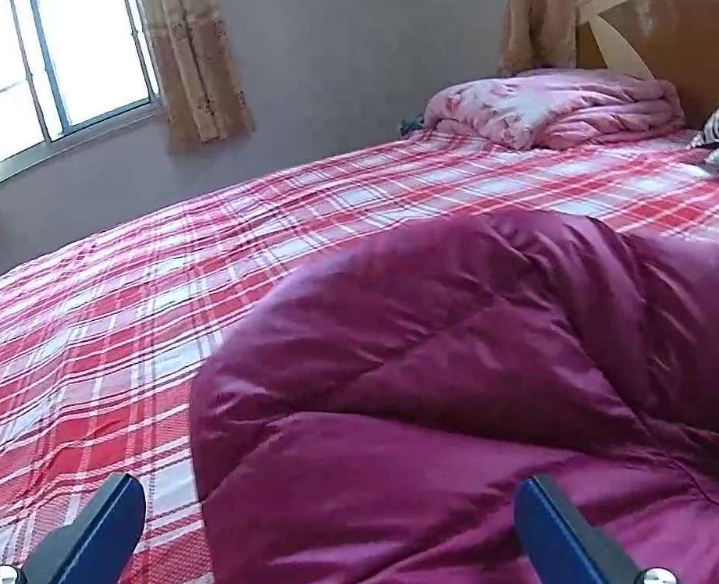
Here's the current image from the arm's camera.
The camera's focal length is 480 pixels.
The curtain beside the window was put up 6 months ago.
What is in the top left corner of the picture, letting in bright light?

It is a window.

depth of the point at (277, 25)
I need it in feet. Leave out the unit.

6.1

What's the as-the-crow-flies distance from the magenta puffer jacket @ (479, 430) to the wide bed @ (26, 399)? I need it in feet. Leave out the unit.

1.5

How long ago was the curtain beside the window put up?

6 months ago

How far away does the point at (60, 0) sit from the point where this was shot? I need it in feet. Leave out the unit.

5.2

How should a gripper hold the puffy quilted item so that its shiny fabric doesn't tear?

Gently, pinching a soft fold

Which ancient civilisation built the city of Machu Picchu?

The Inca

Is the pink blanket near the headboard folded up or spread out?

Folded up

